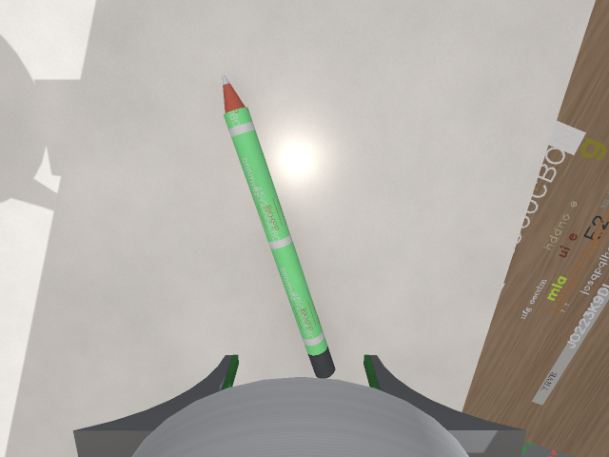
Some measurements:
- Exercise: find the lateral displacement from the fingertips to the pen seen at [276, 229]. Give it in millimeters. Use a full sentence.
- For the fingers to line up with the pen seen at [276, 229], the hand should shift 11 mm to the left.
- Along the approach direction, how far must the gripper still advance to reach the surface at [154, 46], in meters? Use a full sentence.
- The approach depth from the fingertips to the surface at [154, 46] is about 0.050 m.
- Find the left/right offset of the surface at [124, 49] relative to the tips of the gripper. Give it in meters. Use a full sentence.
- The side-to-side move that centers the gripper on the surface at [124, 49] is 0.074 m to the left.
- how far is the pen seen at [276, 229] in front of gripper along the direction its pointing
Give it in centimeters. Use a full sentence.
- The along-axis distance from the fingertips to the pen seen at [276, 229] works out to 3.9 cm.
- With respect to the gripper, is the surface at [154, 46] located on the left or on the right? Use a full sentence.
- The side of the gripper that the surface at [154, 46] is on is the left.
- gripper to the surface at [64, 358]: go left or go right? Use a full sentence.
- With respect to the fingers, the surface at [64, 358] is located on the left.
